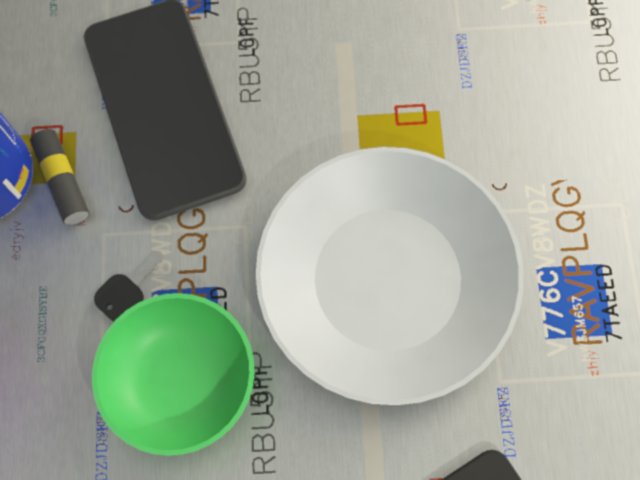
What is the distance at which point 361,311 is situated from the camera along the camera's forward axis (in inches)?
23.07

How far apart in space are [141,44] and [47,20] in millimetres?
76

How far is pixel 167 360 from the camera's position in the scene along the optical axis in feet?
1.90

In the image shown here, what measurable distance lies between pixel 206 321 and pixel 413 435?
0.15m

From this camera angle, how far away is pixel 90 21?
2.157 feet

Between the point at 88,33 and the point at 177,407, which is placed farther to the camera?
the point at 88,33

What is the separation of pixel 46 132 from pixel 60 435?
0.655 ft

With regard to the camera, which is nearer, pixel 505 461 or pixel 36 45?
pixel 505 461

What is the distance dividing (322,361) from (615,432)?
0.19 m

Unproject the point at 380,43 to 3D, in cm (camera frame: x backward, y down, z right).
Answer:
(-64.9, -13.9, 4.3)

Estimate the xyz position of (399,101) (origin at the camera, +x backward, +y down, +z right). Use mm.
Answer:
(-635, -96, 55)

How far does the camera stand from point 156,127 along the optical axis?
0.62m

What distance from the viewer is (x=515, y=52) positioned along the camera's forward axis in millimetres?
645

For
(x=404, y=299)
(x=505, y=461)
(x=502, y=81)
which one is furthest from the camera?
(x=502, y=81)

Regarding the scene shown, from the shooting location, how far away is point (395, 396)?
551mm

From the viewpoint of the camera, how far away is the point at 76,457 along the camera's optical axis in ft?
1.85

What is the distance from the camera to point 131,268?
60.1 centimetres
